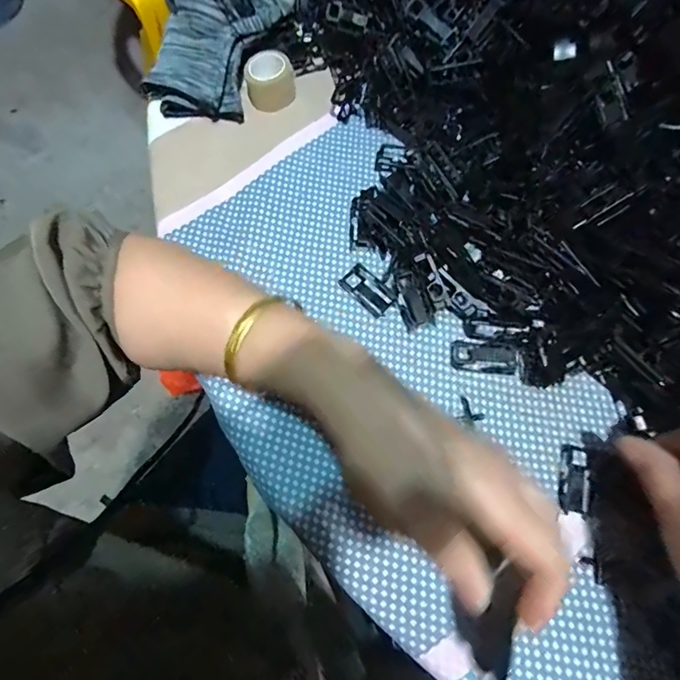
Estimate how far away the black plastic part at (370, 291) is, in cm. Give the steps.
Edges: (348, 271), (389, 308)
True size ≈ 3.8 cm
Size in pixels = √((389 - 348)² + (308 - 271)²) = 55 px
Focal length ≈ 460 px
Distance = focal length · true size / size in pixels = 460 · 3.8 / 55 = 31.8 cm
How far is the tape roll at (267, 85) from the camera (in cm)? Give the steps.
Edges: (269, 50), (269, 113)
True size ≈ 5.0 cm
Size in pixels = 113 - 50 = 63 px
Distance = focal length · true size / size in pixels = 460 · 5.0 / 63 = 36.5 cm
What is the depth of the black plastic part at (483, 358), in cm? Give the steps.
Edges: (449, 354), (517, 362)
True size ≈ 4.4 cm
Size in pixels = √((517 - 449)² + (362 - 354)²) = 68 px
Distance = focal length · true size / size in pixels = 460 · 4.4 / 68 = 29.8 cm
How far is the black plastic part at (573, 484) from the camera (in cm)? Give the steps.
Edges: (575, 445), (571, 512)
True size ≈ 3.9 cm
Size in pixels = √((575 - 571)² + (512 - 445)²) = 67 px
Distance = focal length · true size / size in pixels = 460 · 3.9 / 67 = 26.8 cm
